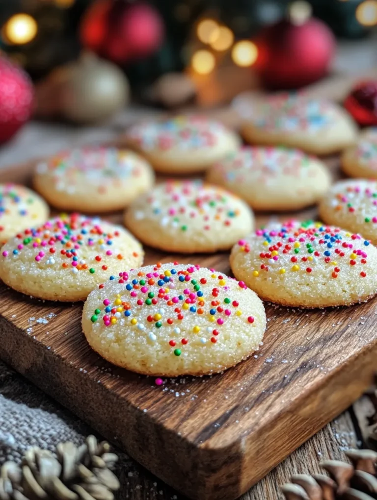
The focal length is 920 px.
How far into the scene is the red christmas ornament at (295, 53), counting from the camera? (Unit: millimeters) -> 783 mm.
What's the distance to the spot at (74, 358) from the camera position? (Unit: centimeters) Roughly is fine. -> 51 cm.
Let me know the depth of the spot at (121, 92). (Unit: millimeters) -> 793 mm.
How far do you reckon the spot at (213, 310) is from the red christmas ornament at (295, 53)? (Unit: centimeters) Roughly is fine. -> 34 cm.
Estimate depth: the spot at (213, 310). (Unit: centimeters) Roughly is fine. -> 52 cm.
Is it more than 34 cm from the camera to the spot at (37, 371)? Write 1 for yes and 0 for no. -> 1
